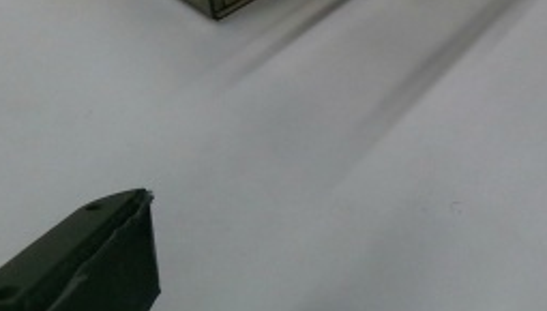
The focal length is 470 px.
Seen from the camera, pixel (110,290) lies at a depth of seven centimetres.
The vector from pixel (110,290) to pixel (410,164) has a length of fourteen centimetres.
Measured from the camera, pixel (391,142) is nineteen centimetres away.
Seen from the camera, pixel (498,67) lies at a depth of twenty-one centimetres.
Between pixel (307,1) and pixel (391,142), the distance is ten centimetres.
